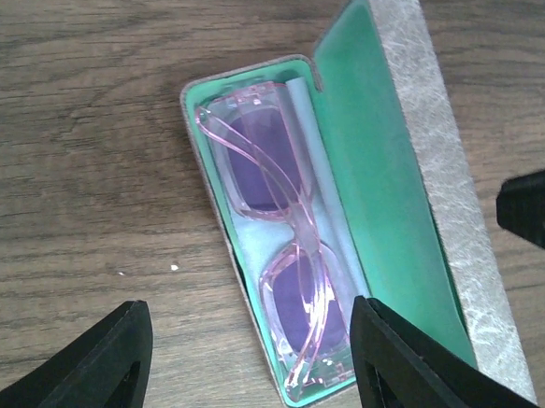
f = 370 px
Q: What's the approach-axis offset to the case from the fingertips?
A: About 1.9 in.
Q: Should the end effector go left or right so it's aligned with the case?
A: Right.
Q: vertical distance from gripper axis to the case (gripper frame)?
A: 0.4 in up.
